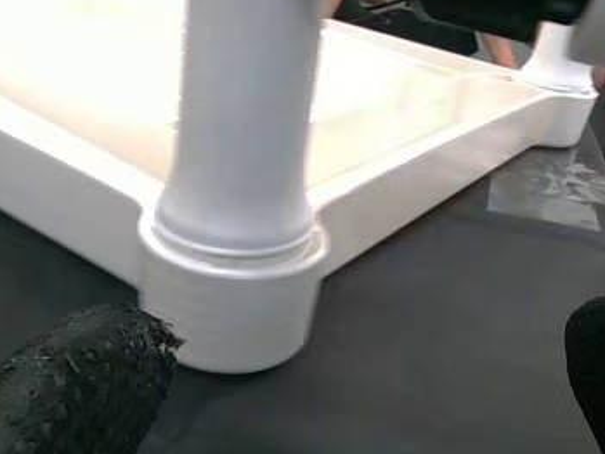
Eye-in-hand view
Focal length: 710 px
- When you look at this photo, can you tell me which of the two, pixel (210, 205) or pixel (6, 304), is positioned farther away from the camera that took it?
- Pixel (6, 304)
- When you look at this photo, can you tell me which of the two, pixel (378, 283) or pixel (281, 295), is positioned farther away from the camera that took it?
- Pixel (378, 283)
- When you look at this photo, can you tell me which of the two, pixel (212, 64) or pixel (146, 326), is positioned farther away from the camera that took it?
- Pixel (212, 64)
- Is pixel (351, 293) less than 0.2 m away from where the picture was taken? (Y/N)
- N
